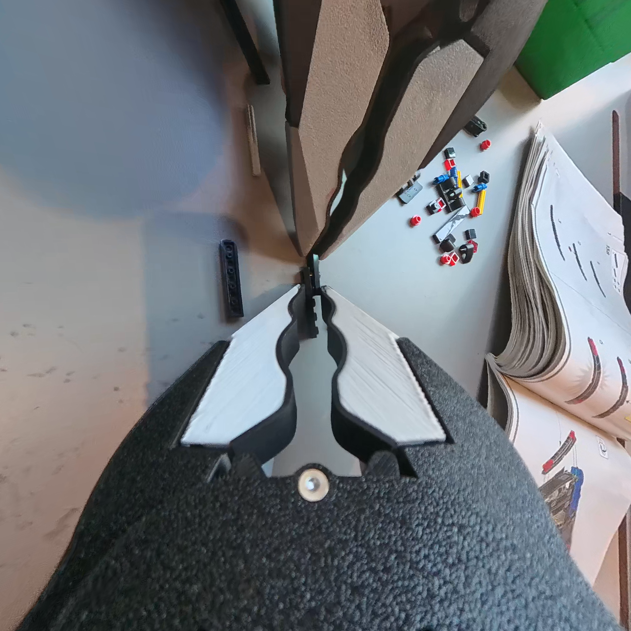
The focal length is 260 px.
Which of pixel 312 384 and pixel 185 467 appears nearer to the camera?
pixel 185 467

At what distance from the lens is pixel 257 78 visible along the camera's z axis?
0.152 metres

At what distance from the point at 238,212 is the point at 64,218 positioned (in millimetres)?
73

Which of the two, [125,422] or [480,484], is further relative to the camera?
[125,422]

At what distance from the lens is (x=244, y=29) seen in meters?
0.149

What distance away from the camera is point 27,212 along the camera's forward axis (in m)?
0.108

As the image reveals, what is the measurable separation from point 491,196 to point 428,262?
10.5 cm

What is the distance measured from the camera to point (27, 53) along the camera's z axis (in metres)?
0.112

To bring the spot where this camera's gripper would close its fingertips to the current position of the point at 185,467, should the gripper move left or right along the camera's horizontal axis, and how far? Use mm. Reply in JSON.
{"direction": "left", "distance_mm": 28}

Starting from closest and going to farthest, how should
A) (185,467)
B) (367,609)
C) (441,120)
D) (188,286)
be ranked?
(367,609)
(185,467)
(441,120)
(188,286)

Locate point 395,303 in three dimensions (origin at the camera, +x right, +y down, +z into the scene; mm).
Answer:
(55, -9, 183)

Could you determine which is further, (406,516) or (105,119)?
(105,119)

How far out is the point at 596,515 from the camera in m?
0.225

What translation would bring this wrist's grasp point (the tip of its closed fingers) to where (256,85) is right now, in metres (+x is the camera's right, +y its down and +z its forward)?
(-0.034, -0.120, 0.001)

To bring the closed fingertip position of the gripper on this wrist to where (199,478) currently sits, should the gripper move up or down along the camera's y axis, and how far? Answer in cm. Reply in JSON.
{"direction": "down", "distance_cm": 4.8}

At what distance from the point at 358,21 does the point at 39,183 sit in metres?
0.136

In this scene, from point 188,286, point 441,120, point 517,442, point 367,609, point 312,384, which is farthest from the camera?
point 517,442

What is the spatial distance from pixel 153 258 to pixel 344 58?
11.0 centimetres

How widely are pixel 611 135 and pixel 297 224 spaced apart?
499 millimetres

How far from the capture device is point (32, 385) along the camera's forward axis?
105 millimetres

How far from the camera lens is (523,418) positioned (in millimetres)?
185

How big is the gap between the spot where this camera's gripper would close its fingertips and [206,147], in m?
0.095

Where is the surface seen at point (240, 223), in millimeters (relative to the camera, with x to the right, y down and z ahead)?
(-41, -50, 144)

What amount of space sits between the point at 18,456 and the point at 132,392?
0.135ft

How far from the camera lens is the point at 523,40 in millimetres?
95

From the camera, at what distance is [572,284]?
22.1 centimetres

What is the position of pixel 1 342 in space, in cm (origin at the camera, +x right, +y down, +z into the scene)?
(-12.1, 1.0, 10.2)
